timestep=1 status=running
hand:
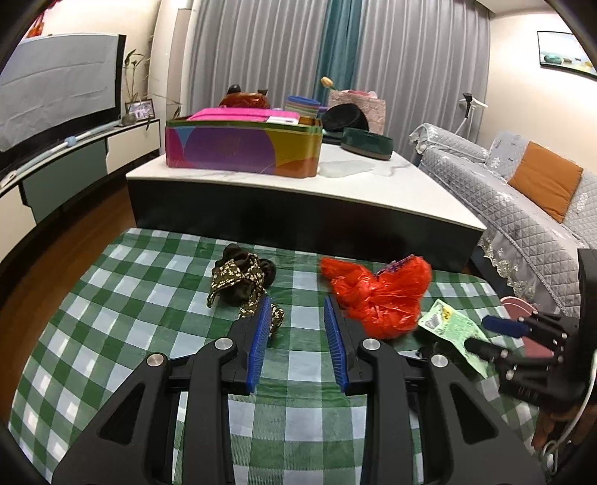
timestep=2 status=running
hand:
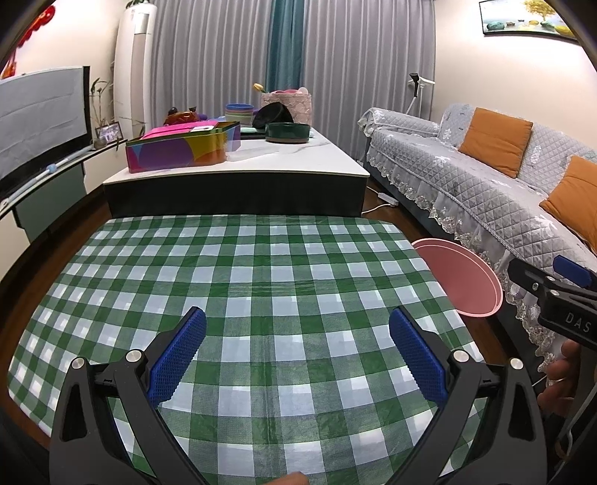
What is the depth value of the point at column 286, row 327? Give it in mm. 249 mm
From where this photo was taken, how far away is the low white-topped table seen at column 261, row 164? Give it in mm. 436 mm
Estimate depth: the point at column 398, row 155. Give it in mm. 1198 mm
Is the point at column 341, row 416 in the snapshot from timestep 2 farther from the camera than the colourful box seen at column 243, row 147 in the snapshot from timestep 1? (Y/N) N
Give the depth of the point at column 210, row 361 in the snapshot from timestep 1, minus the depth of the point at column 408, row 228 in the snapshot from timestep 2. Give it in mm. -1043 mm
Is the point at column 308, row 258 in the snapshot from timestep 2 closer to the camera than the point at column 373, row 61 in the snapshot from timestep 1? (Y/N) Y
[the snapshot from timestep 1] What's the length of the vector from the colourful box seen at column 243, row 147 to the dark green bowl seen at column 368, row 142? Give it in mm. 360 mm
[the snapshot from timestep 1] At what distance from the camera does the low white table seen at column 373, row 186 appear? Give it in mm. 332 mm
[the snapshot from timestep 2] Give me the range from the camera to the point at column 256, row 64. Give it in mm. 1619 mm
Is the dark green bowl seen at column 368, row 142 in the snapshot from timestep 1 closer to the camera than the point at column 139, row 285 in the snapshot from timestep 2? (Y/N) N
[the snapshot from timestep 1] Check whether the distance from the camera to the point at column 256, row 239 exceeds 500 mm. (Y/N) N
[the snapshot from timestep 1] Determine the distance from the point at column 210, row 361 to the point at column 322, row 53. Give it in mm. 2163 mm
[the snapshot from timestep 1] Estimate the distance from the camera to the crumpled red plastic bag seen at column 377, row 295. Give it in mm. 215 mm
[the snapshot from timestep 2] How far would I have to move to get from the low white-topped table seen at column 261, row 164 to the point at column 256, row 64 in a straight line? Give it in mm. 1926 mm
